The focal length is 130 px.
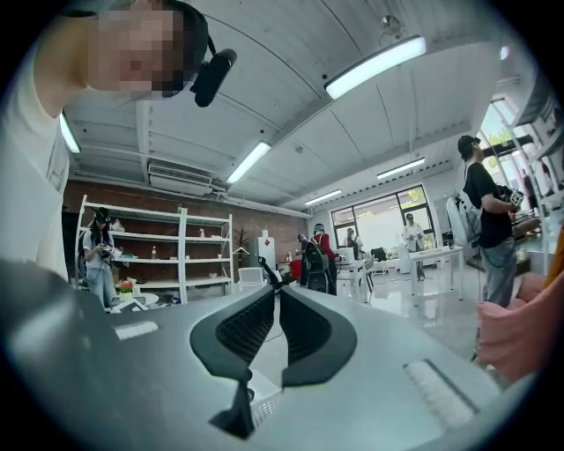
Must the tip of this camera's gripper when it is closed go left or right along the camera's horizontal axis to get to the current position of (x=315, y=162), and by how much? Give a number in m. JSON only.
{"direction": "right", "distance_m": 0.770}

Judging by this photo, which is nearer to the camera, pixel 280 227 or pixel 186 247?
pixel 186 247

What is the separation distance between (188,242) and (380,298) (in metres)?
4.128

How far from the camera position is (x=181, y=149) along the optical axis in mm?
1878

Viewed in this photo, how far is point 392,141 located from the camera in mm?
1957

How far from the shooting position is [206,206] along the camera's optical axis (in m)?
3.205

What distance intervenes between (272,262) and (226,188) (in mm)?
2260

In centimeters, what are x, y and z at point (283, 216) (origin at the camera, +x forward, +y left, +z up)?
(499.1, -8.2, 18.4)

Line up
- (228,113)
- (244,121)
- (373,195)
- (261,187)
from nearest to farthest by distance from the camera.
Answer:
(228,113), (244,121), (261,187), (373,195)

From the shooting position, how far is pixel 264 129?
5.937 feet

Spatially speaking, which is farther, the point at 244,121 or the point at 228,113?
the point at 244,121

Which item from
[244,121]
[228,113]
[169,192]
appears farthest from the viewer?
[169,192]

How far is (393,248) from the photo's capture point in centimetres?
364.3

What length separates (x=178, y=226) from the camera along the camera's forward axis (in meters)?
2.588

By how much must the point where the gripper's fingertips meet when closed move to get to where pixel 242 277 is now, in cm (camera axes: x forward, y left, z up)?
(227.9, 72.2, -101.2)

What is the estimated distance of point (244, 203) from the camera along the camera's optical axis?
3.645 m

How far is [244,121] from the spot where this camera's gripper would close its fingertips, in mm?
2194

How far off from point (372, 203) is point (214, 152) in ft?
16.524

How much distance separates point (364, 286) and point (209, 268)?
10.933ft

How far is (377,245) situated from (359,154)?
10.666ft

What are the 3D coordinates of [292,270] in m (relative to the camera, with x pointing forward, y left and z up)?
(3.796, -0.324, -1.468)

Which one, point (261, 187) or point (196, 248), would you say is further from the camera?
point (261, 187)

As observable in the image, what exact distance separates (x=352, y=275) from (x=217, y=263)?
2.943 m

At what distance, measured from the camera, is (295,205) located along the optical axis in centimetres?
496.6

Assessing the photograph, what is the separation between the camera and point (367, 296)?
2.197 m

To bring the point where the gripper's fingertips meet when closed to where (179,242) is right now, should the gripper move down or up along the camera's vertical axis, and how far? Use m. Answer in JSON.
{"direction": "down", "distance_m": 0.338}

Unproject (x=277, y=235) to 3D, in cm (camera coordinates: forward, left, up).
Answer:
(458.1, 13.7, -50.0)
